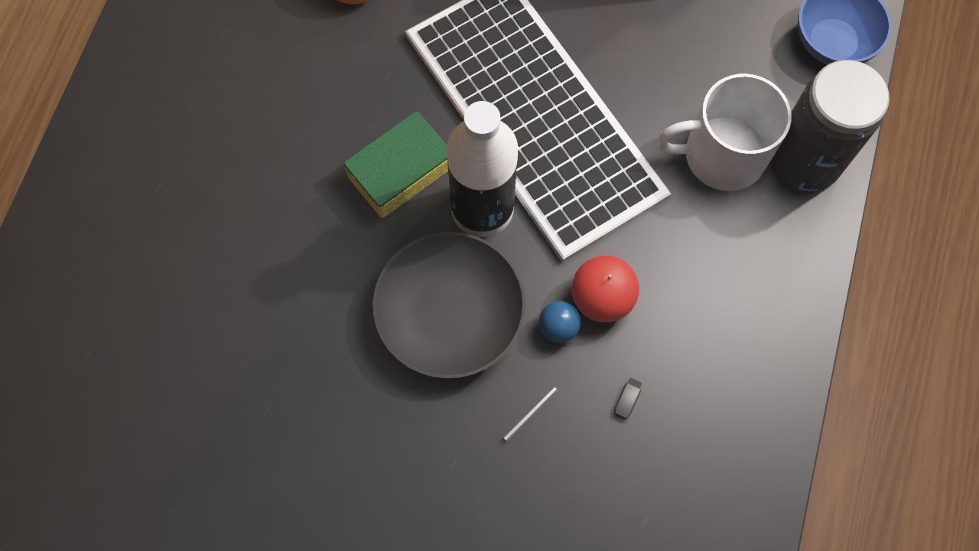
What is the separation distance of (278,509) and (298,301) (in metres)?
0.200

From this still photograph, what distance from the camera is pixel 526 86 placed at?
1097 millimetres

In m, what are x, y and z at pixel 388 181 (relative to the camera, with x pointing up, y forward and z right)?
(0.092, 1.043, -0.099)

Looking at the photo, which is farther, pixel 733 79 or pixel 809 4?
pixel 809 4

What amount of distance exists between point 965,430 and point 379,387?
1.249 m

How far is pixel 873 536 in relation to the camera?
5.839 feet

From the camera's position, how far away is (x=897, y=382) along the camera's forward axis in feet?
6.112

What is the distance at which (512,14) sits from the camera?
112.7 cm

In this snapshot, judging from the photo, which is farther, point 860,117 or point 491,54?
point 491,54

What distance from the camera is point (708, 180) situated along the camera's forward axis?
3.515 feet

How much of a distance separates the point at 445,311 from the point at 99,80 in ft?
1.459

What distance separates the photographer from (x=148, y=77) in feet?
3.665

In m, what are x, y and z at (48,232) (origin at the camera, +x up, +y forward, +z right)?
(0.043, 1.062, -0.440)

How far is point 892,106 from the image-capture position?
203.2 centimetres

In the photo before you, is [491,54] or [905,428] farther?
[905,428]

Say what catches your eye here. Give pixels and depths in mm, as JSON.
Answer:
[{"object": "mug", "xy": [737, 124], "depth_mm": 1099}]

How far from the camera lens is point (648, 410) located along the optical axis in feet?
3.310

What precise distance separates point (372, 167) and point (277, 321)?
0.581 ft
